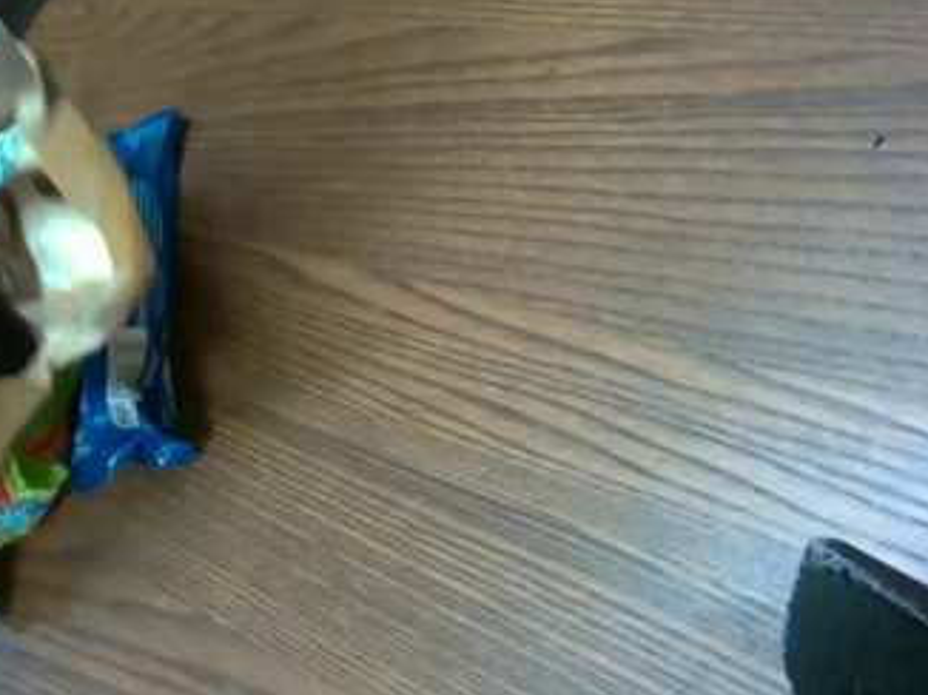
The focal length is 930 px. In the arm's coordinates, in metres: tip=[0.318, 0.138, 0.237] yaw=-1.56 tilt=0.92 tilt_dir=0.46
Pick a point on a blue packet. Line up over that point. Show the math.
Blue packet: pixel (126, 434)
Where the gripper would land: (723, 603)
Error right in the picture ≈ -0.237 m
Error up in the picture ≈ 0.069 m
Picture right, in the arm's axes = (cos(yaw), sin(yaw)) = (cos(-1.56), sin(-1.56)) = (0.011, -1.000)
Picture up, in the arm's axes = (-sin(yaw), cos(yaw)) = (1.000, 0.011)
Move = error right · picture right + error up · picture up = -0.237 · (0.011, -1.000) + 0.069 · (1.000, 0.011) = (0.066, 0.238) m
Goal = tip + move = (0.318, 0.138) + (0.066, 0.238) = (0.384, 0.376) m
Length of the move = √(0.066² + 0.238²) = 0.247 m
Lined up already (within 0.02 m)? 0.247 ≥ 0.02, so no
